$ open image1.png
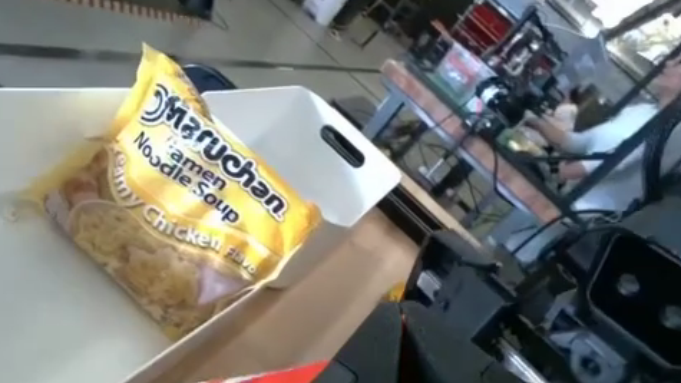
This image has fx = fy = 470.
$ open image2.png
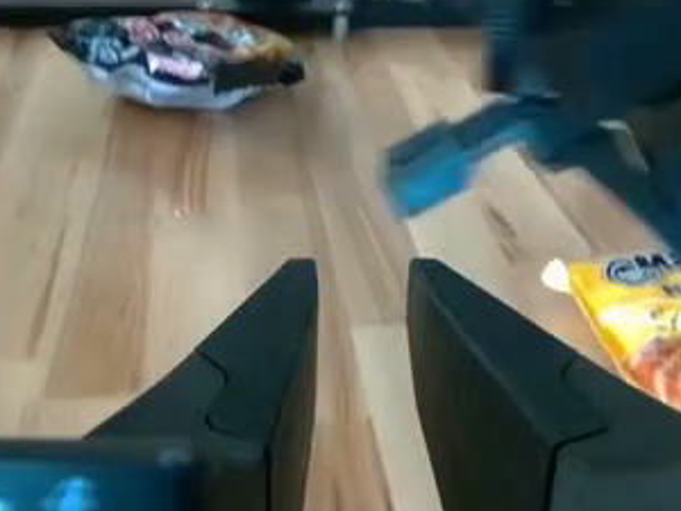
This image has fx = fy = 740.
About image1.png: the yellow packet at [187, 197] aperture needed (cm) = 10.9
